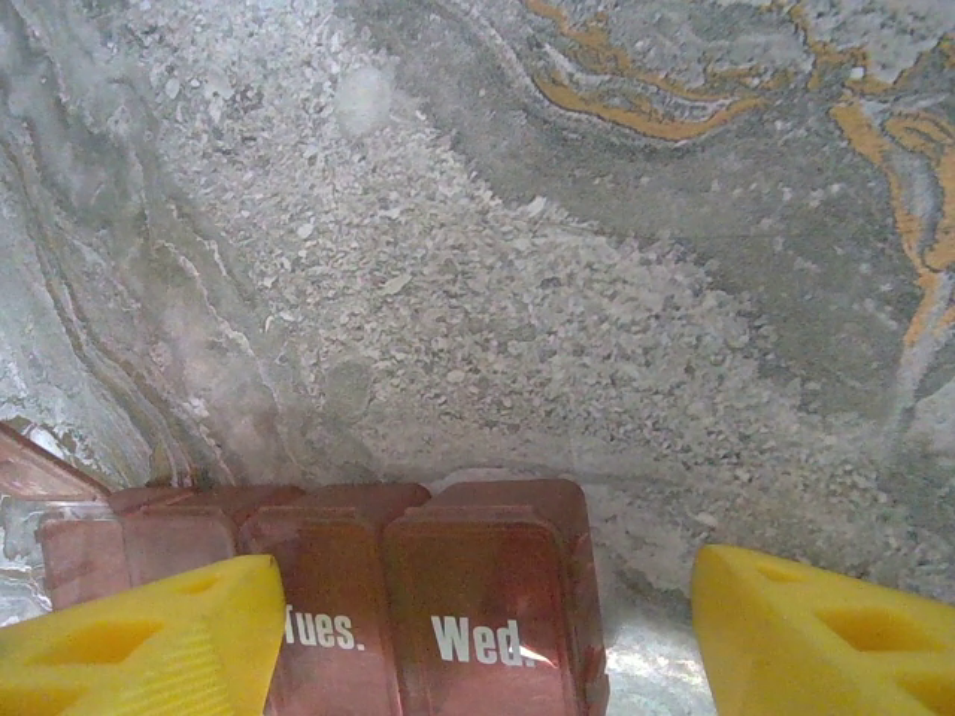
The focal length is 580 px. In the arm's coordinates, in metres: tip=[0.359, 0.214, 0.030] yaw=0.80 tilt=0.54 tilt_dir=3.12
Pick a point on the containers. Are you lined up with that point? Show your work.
Containers: pixel (434, 589)
Where the gripper would land: (486, 579)
Gap right in the picture ~ -0.005 m
Gap up in the picture ~ 0.001 m
Picture right, in the arm's axes = (cos(yaw), sin(yaw)) = (cos(0.80), sin(0.80)) = (0.697, 0.717)
Picture up, in the arm's axes = (-sin(yaw), cos(yaw)) = (-0.717, 0.697)
Move = gap right * picture right + gap up * picture up = -0.005 * (0.697, 0.717) + 0.001 * (-0.717, 0.697) = (-0.004, -0.003) m
Target = tip + move = (0.359, 0.214) + (-0.004, -0.003) = (0.355, 0.211) m
Length of the move = sqrt((-0.004)**2 + (-0.003)**2) = 0.005 m
Lined up (within 0.02 m)? 0.005 < 0.02, so yes
